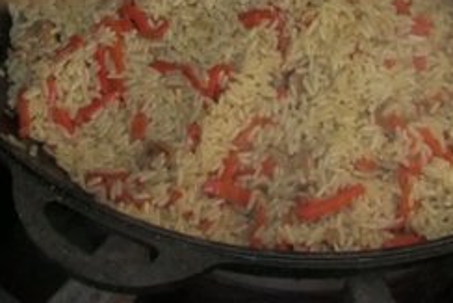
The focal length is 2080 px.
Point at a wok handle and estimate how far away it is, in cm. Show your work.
Location: (110, 255)
Edges: (13, 203), (201, 274)
Span in pixels = sqrt((201 - 13)**2 + (274 - 203)**2) = 201 px
Actual span ~ 9.0 cm
Distance = focal length * actual span / span in pixels = 2080 * 9.0 / 201 = 93.1 cm
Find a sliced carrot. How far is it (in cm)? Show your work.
Location: (329, 203)
Edges: (296, 214), (362, 190)
Span in pixels = sqrt((362 - 296)**2 + (214 - 190)**2) = 70 px
Actual span ~ 3.6 cm
Distance = focal length * actual span / span in pixels = 2080 * 3.6 / 70 = 107.0 cm
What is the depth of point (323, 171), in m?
1.058
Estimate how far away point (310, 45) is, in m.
1.088
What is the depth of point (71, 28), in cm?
112.5
